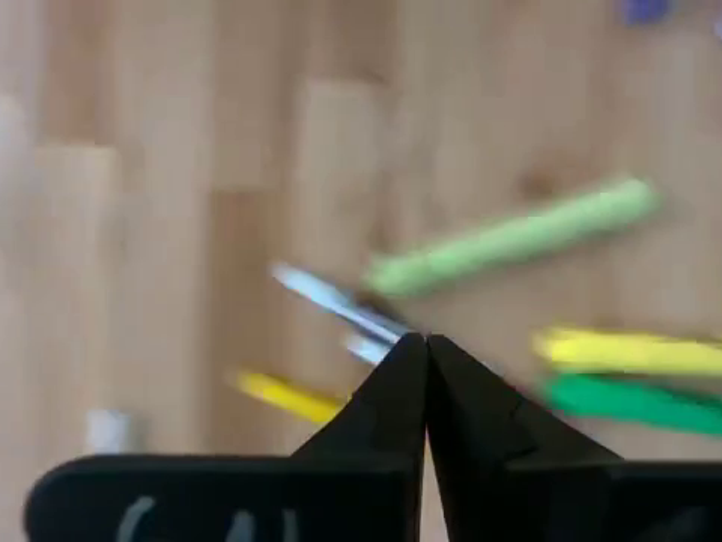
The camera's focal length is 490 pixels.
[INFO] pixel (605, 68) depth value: 210 mm
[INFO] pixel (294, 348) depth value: 216 mm
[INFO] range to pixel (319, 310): 216 mm
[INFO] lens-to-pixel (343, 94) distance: 217 mm
